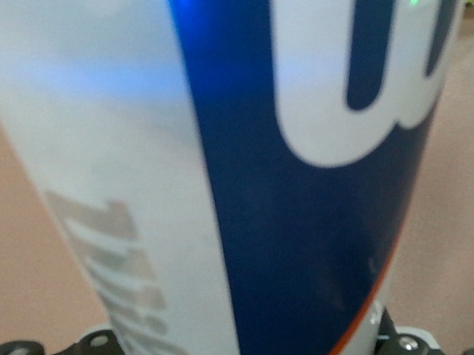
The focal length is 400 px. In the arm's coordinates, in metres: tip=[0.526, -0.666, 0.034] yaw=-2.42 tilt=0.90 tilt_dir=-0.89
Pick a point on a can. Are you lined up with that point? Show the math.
Can: at (269, 119)
Spot straight below the gripper: (267, 349)
Error right in the picture: about 0.002 m
Error up in the picture: about -0.025 m (as if seen from straight overhead; perspective puts the point's pixel above the landing spot)
Picture right, in the arm's axes = (cos(yaw), sin(yaw)) = (cos(-2.42), sin(-2.42)) = (-0.751, -0.661)
Picture up, in the arm's axes = (-sin(yaw), cos(yaw)) = (0.661, -0.751)
Move = error right * picture right + error up * picture up = 0.002 * (-0.751, -0.661) + (-0.025) * (0.661, -0.751) = (-0.018, 0.017) m
New position = tip + move = (0.526, -0.666) + (-0.018, 0.017) = (0.508, -0.649) m
Length of the move = sqrt((-0.018)^2 + 0.017^2) = 0.025 m
Lined up (within 0.02 m)? 0.025 >= 0.02, so no
